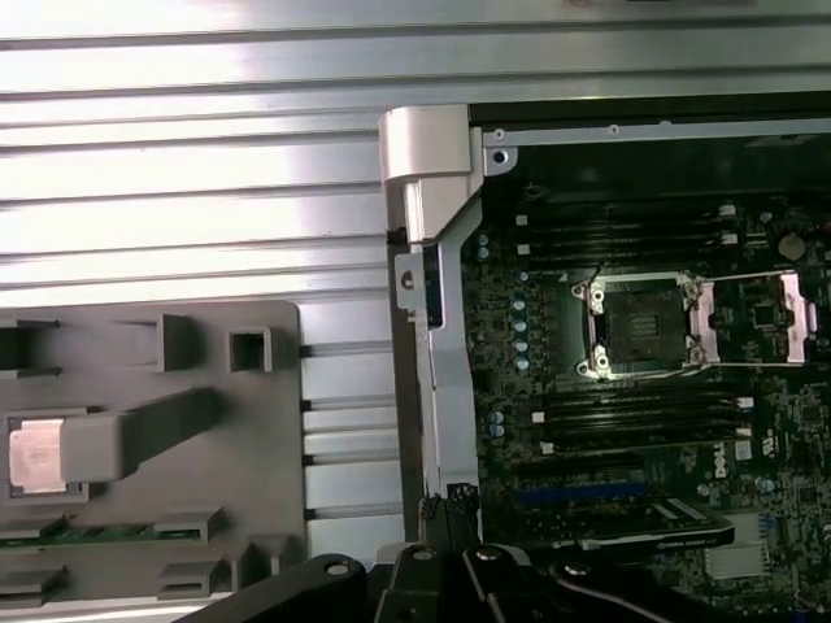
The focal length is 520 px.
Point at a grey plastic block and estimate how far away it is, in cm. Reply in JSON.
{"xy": [183, 580], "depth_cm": 34.3}
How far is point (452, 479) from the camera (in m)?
0.21
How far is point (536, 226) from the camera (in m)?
0.37
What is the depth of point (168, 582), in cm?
34.3
